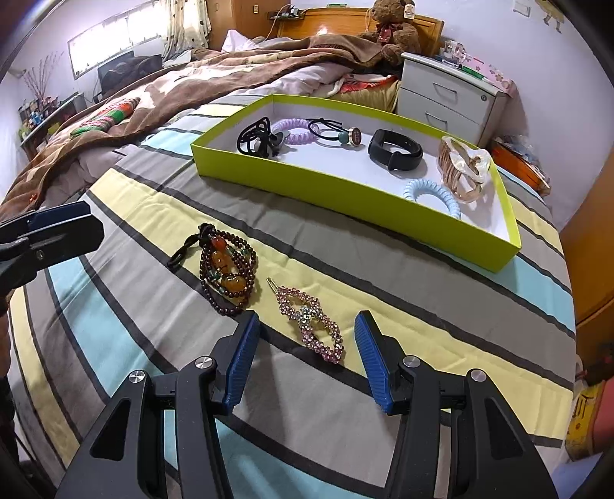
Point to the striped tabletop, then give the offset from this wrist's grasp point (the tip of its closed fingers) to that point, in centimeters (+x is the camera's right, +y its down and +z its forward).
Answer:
(422, 307), offset (7.0, -0.6, 0.0)

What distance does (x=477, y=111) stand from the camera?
55.0cm

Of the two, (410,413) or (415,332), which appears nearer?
(410,413)

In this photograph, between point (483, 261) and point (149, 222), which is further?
point (149, 222)

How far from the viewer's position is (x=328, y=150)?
0.217m

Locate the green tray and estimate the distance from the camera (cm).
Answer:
(345, 184), 14.5 cm

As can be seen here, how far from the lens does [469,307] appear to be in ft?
0.417

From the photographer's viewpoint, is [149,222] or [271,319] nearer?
[271,319]

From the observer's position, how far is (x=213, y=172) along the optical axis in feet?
0.620

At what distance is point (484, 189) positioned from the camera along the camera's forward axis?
19.4cm

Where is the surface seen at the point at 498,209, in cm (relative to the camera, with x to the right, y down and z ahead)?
(17.6, -4.4, 15.8)

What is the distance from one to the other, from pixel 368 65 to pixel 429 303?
106.6cm

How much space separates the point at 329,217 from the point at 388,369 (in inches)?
4.64

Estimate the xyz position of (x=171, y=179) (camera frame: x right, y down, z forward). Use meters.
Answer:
(-0.134, -0.078, 0.199)

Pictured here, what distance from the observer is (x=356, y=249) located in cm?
15.3

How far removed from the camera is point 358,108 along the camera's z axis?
0.749 feet

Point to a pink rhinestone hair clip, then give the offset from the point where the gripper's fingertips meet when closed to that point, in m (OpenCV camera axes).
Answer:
(310, 321), offset (0.001, -0.002, -0.005)

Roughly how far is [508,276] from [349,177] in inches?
6.40

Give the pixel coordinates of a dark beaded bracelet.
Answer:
(226, 271)

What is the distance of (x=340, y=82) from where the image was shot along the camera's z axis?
27.45 inches

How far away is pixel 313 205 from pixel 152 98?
3.170 ft
